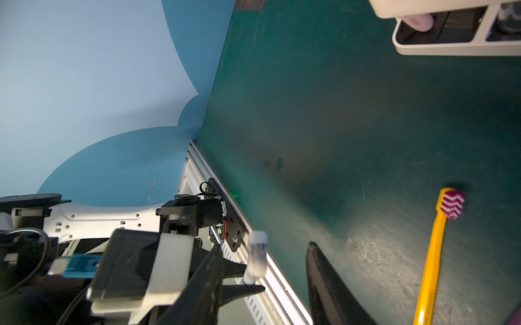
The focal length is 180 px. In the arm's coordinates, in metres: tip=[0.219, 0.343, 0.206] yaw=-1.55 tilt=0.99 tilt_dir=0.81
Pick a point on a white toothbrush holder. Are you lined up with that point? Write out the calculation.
White toothbrush holder: pixel (450, 47)
Where the gripper would land if it went straight down: (378, 216)
Error right in the picture: about 0.082 m
Error up in the picture: about 0.160 m
Picture right, in the arm's axes = (cos(yaw), sin(yaw)) = (cos(-1.55), sin(-1.55)) = (0.021, -1.000)
Picture up, in the arm's axes = (-sin(yaw), cos(yaw)) = (1.000, 0.021)
Move = error right * picture right + error up * picture up = 0.082 * (0.021, -1.000) + 0.160 * (1.000, 0.021) = (0.162, -0.079) m
Target = tip + move = (0.219, 0.343) + (0.162, -0.079) = (0.381, 0.264) m
Distance to move = sqrt(0.162^2 + (-0.079)^2) = 0.180 m
Lined up (within 0.02 m)? 0.180 >= 0.02, so no
